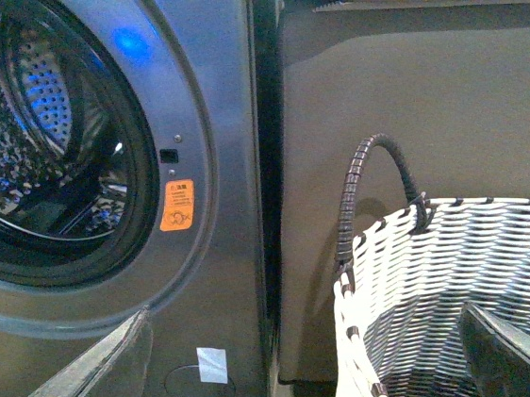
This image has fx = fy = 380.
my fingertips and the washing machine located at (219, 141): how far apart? 11.7 inches
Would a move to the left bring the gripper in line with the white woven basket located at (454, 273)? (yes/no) no
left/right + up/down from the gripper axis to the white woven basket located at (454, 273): 8.0 inches to the right, 7.2 inches down
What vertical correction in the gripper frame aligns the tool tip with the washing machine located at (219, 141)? 1.6 inches down
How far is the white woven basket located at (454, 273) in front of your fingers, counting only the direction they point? 10.4 inches
